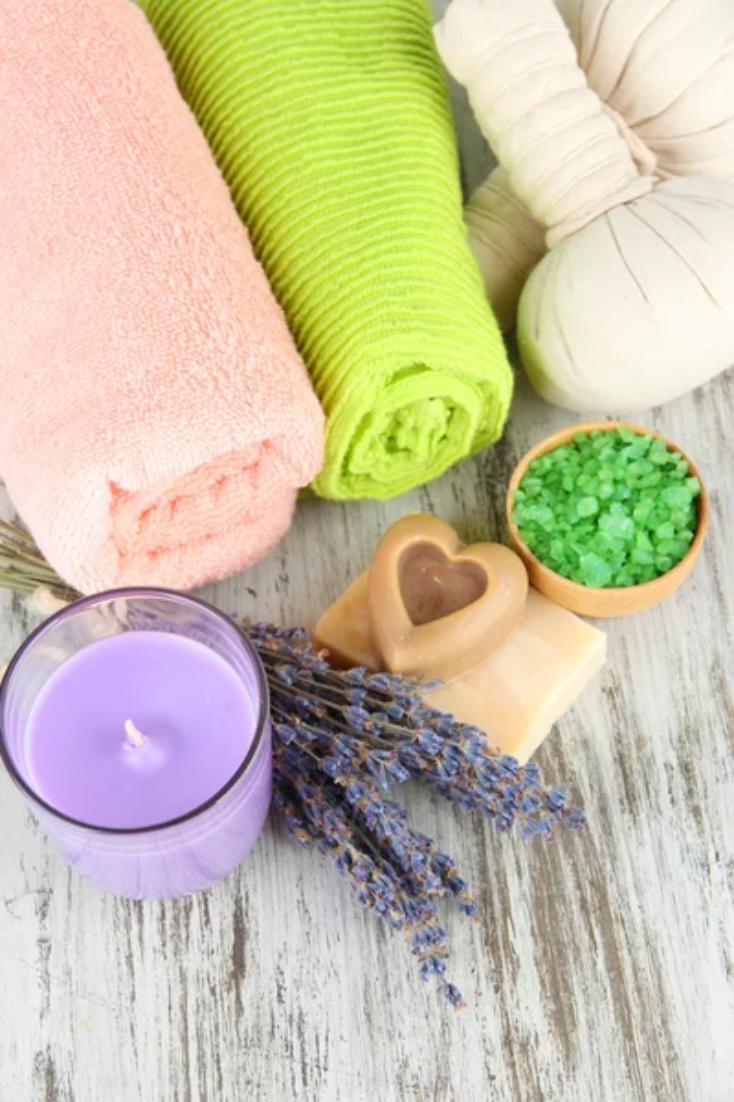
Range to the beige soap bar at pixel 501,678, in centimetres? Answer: 60.6 cm
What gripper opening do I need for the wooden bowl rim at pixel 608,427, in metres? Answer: 0.063 m
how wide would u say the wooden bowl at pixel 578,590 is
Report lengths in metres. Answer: 0.061 m
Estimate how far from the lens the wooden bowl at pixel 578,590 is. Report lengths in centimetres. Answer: 61.2 cm
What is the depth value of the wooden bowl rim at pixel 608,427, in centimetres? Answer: 63.0 cm
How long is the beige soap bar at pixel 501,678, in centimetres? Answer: 8.4 cm
